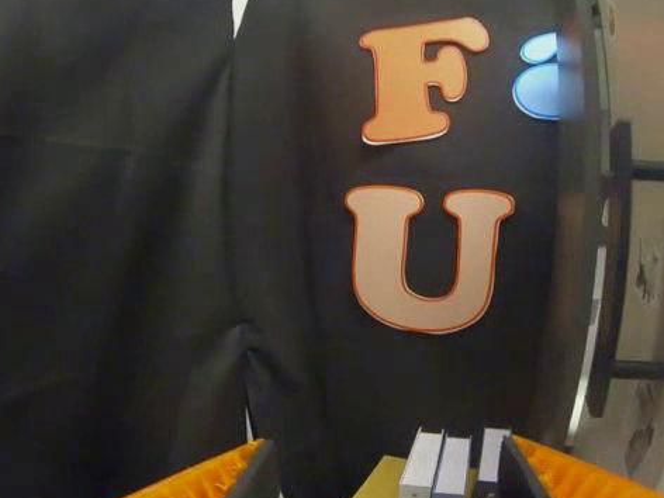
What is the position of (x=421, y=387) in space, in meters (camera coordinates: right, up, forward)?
(0.173, -0.319, 0.854)

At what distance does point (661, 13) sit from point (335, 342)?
2.826ft

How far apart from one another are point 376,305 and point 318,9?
807mm

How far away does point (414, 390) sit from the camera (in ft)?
2.821

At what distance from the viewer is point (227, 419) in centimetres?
86.1

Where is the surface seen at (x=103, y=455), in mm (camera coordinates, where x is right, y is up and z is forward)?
(-387, -381, 599)

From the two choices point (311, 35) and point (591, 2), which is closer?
point (591, 2)

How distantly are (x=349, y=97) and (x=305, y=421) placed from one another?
804mm

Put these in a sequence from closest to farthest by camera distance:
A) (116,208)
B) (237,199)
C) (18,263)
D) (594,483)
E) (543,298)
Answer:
(594,483), (18,263), (116,208), (543,298), (237,199)

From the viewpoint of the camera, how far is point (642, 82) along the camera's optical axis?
21.6 centimetres

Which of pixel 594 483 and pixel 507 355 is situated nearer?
pixel 594 483

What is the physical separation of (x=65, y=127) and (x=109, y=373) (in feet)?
1.388

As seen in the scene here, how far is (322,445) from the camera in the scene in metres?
0.936

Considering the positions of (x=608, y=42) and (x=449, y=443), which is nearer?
(x=608, y=42)

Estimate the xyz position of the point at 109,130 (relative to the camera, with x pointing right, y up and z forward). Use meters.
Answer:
(-0.356, 0.204, 0.623)

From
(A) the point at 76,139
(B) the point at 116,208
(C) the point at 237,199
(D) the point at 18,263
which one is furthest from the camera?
(C) the point at 237,199

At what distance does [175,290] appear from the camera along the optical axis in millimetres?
783

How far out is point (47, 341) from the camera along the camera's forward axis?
0.524m

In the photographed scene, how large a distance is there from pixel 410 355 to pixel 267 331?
29.7cm

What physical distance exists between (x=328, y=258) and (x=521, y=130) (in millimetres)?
482

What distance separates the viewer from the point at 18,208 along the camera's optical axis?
484 mm

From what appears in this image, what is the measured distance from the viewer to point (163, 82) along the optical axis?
73.8cm

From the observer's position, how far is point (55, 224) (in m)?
0.542
